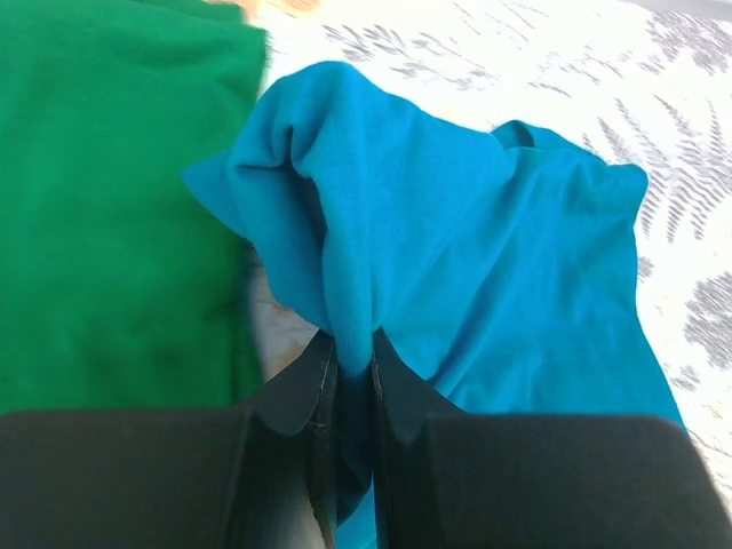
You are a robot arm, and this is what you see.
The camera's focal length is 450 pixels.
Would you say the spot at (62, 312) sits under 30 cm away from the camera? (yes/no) Yes
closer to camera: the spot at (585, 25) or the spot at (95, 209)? spot at (95, 209)
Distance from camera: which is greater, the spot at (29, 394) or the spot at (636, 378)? spot at (636, 378)
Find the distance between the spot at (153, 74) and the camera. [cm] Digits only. 20.5
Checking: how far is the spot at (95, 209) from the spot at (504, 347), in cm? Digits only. 20.0
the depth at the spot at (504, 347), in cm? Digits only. 22.2
